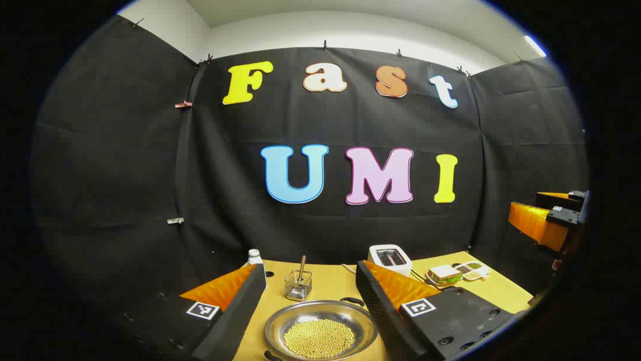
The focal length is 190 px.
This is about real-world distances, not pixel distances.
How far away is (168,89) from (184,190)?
0.637 meters

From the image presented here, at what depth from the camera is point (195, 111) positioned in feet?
2.760

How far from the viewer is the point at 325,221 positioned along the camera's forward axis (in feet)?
3.083

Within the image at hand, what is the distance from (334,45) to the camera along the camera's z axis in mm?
912

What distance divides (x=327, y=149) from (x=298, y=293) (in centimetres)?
72.6

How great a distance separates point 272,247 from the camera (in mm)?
928

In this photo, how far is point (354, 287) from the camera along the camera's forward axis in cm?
63.4

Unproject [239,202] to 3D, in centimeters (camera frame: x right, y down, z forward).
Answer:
(-40.8, 12.9, 89.5)

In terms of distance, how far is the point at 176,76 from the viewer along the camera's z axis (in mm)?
672

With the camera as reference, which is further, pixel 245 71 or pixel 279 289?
pixel 245 71

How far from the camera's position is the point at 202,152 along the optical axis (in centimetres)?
85.4

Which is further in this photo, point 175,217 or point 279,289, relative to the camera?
point 175,217

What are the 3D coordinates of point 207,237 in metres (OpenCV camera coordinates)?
(-0.596, 0.344, 0.844)

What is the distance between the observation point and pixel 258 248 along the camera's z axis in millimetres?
920

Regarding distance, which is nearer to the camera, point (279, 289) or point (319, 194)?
point (279, 289)

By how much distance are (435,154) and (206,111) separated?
4.296 ft

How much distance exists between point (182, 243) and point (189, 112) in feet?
2.685
